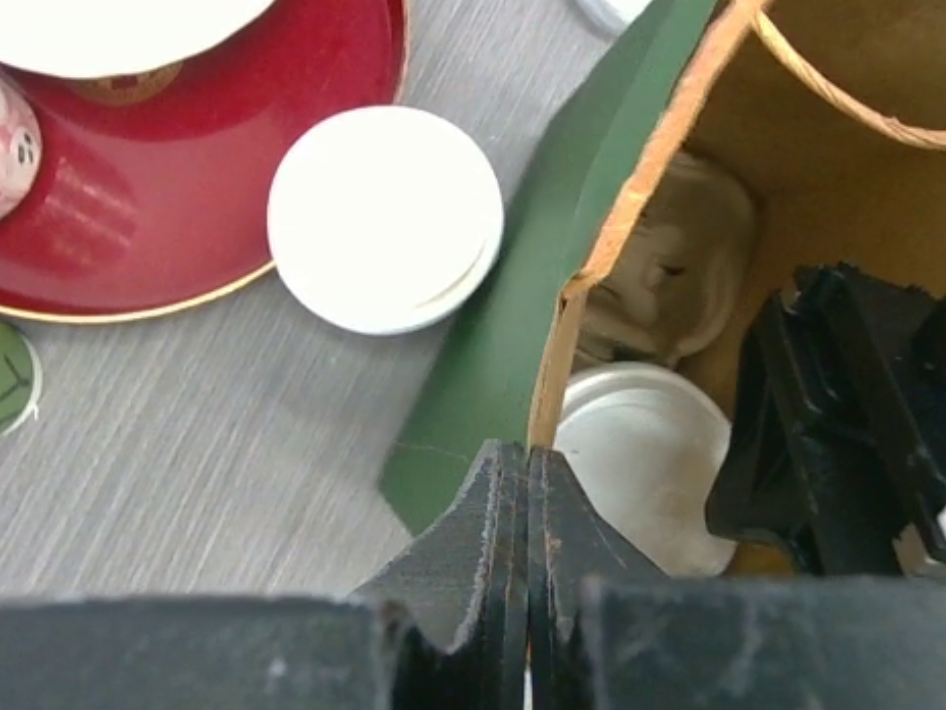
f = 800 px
Is the breadth of the white lid at <384, 198> smaller than 0.05m? -> no
As seen in the photo, which lies farther from the camera: the white lid at <384, 198> or the red plate at <139, 223>? -> the red plate
What's the spatial distance between the white lid at <384, 198> and the red plate at <139, 223>? -> about 0.175m
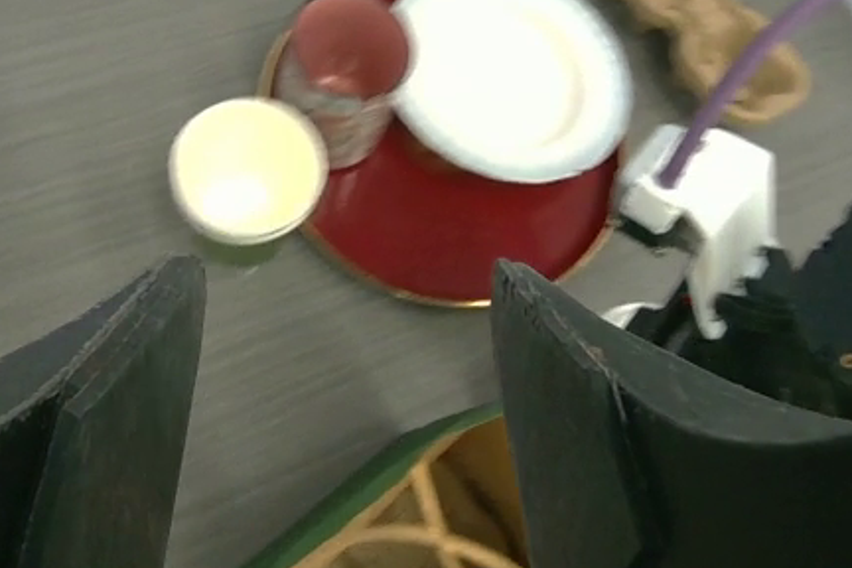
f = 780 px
Is the breadth of the takeout cup at <249, 170> smaller than 0.06m? -> no
As seen in the photo, which lies farther from the camera: the takeout cup at <249, 170> or the red plate at <411, 221>? -> the red plate
What's the spatial distance between the red plate at <411, 221> and the takeout cup at <249, 170>? -> about 0.179m
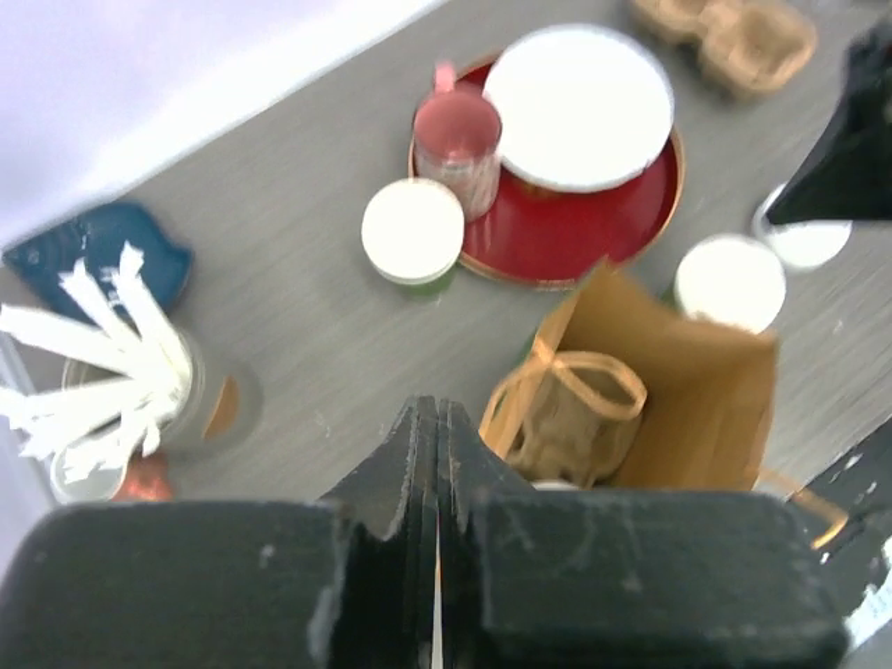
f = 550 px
As seen in the photo, which lies farther from the camera: the cup at <456, 128> or the red plate at <540, 237>? -> the red plate
What's the spatial distance between the cup at <456, 128> and the red plate at <540, 237>? -> about 0.159m
